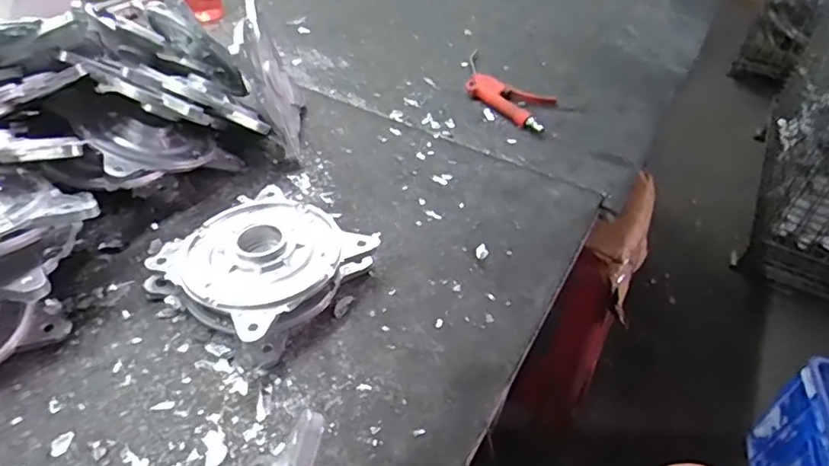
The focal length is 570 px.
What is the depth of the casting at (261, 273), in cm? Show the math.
Endpoints: (144, 286), (379, 234)
Physical size ≈ 21.9 cm
Size in the image = √((379 - 144)² + (286 - 234)²) = 241 px
Depth = focal length · physical size / size in the image = 570 · 21.9 / 241 = 51.8 cm
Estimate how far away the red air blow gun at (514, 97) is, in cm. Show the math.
Endpoints: (469, 55), (555, 106)
Physical size ≈ 14.3 cm
Size in the image = √((555 - 469)² + (106 - 55)²) = 100 px
Depth = focal length · physical size / size in the image = 570 · 14.3 / 100 = 81.5 cm
